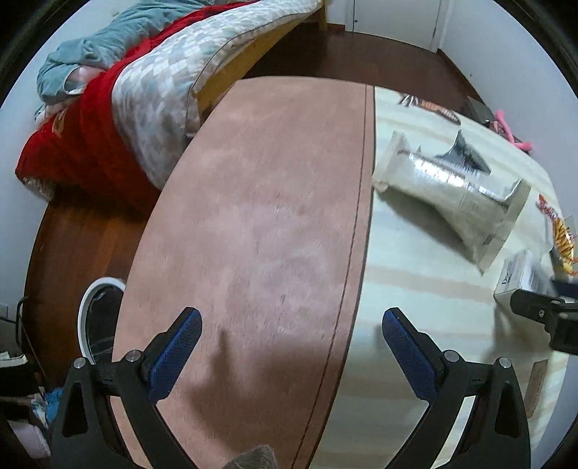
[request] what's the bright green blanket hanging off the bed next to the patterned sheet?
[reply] It's red, not green.
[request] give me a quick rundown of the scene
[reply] Two dark gripper fingers with blue inner pads reach over a table that is part brownish-pink and part pale with stripes. Crumpled silvery packaging and other small items sit on the right side, where another dark gripper is also partly visible. Behind the table there's a bed with a red blanket and a patterned sheet, on a dark wood floor.
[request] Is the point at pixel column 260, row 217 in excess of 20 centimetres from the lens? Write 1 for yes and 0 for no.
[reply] 0
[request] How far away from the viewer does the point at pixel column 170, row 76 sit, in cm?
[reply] 24.3 centimetres
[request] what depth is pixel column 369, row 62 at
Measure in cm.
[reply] 102.5 centimetres
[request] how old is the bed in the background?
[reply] Can't tell the bed's age from a photo.
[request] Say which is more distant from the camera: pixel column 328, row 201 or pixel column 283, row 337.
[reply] pixel column 328, row 201
